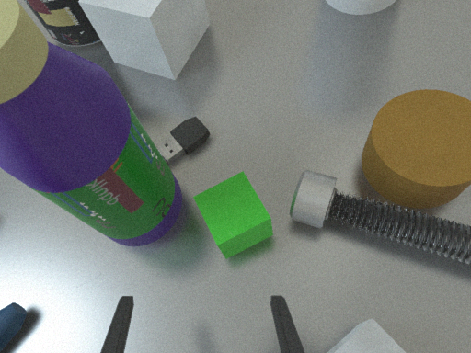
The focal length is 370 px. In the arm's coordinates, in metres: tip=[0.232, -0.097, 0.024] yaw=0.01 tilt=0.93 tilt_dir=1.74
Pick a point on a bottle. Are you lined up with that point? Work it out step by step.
Bottle: pixel (51, 118)
Going straight down, the gripper lands at: (225, 314)
Error right in the picture ~ -0.036 m
Error up in the picture ~ 0.047 m
Picture right, in the arm's axes = (cos(yaw), sin(yaw)) = (cos(0.01), sin(0.01)) = (1.000, 0.010)
Picture up, in the arm's axes = (-sin(yaw), cos(yaw)) = (-0.010, 1.000)
Move = error right * picture right + error up * picture up = -0.036 * (1.000, 0.010) + 0.047 * (-0.010, 1.000) = (-0.036, 0.047) m
Target = tip + move = (0.232, -0.097) + (-0.036, 0.047) = (0.196, -0.050) m
Distance to move = sqrt((-0.036)**2 + 0.047**2) = 0.059 m
Lined up (within 0.02 m)? 0.059 >= 0.02, so no
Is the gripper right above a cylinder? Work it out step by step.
Cylinder: pixel (427, 148)
Going straight down, the gripper lands at: (225, 314)
Error right in the picture ~ 0.094 m
Error up in the picture ~ 0.064 m
Picture right, in the arm's axes = (cos(yaw), sin(yaw)) = (cos(0.01), sin(0.01)) = (1.000, 0.010)
Picture up, in the arm's axes = (-sin(yaw), cos(yaw)) = (-0.010, 1.000)
Move = error right * picture right + error up * picture up = 0.094 * (1.000, 0.010) + 0.064 * (-0.010, 1.000) = (0.093, 0.065) m
Target = tip + move = (0.232, -0.097) + (0.093, 0.065) = (0.325, -0.032) m
Distance to move = sqrt(0.093**2 + 0.065**2) = 0.113 m
Lined up (within 0.02 m)? 0.113 >= 0.02, so no
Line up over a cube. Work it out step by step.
Cube: pixel (235, 215)
Going straight down, the gripper lands at: (225, 314)
Error right in the picture ~ 0.009 m
Error up in the picture ~ 0.040 m
Picture right, in the arm's axes = (cos(yaw), sin(yaw)) = (cos(0.01), sin(0.01)) = (1.000, 0.010)
Picture up, in the arm's axes = (-sin(yaw), cos(yaw)) = (-0.010, 1.000)
Move = error right * picture right + error up * picture up = 0.009 * (1.000, 0.010) + 0.040 * (-0.010, 1.000) = (0.009, 0.040) m
Target = tip + move = (0.232, -0.097) + (0.009, 0.040) = (0.241, -0.057) m
Distance to move = sqrt(0.009**2 + 0.040**2) = 0.041 m
Lined up to begin with (within 0.02 m)? 0.041 >= 0.02, so no
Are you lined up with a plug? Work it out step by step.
Plug: pixel (184, 139)
Going straight down, the gripper lands at: (225, 314)
Error right in the picture ~ -0.020 m
Error up in the picture ~ 0.094 m
Picture right, in the arm's axes = (cos(yaw), sin(yaw)) = (cos(0.01), sin(0.01)) = (1.000, 0.010)
Picture up, in the arm's axes = (-sin(yaw), cos(yaw)) = (-0.010, 1.000)
Move = error right * picture right + error up * picture up = -0.020 * (1.000, 0.010) + 0.094 * (-0.010, 1.000) = (-0.021, 0.094) m
Target = tip + move = (0.232, -0.097) + (-0.021, 0.094) = (0.211, -0.003) m
Distance to move = sqrt((-0.021)**2 + 0.094**2) = 0.096 m
Lined up (within 0.02 m)? 0.096 >= 0.02, so no
